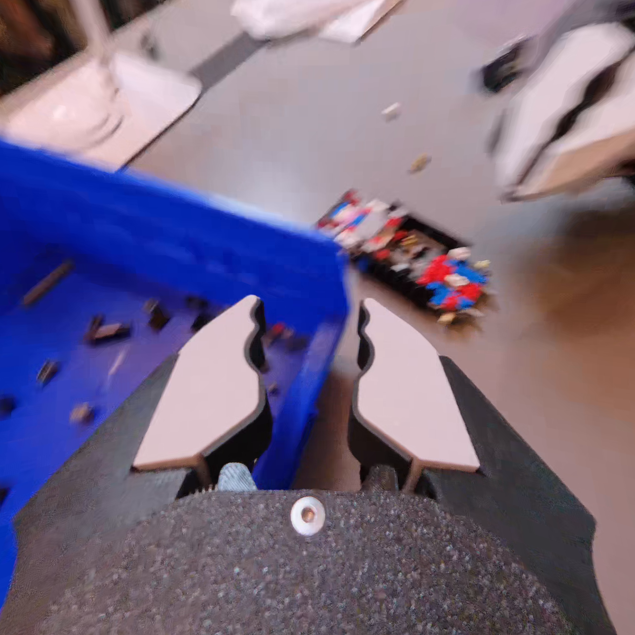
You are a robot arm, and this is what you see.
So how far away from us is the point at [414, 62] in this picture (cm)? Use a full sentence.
The depth of the point at [414, 62] is 35.0 cm.
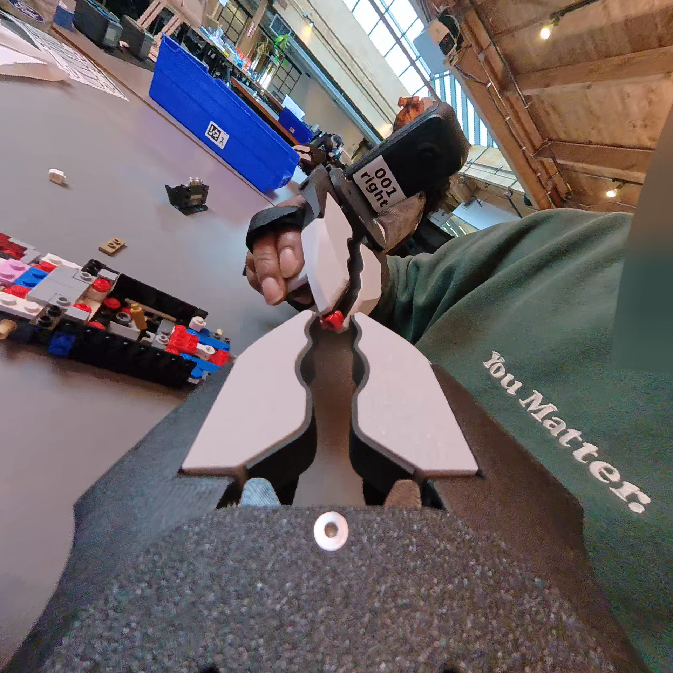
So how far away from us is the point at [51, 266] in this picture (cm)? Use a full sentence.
The depth of the point at [51, 266] is 15.5 cm.
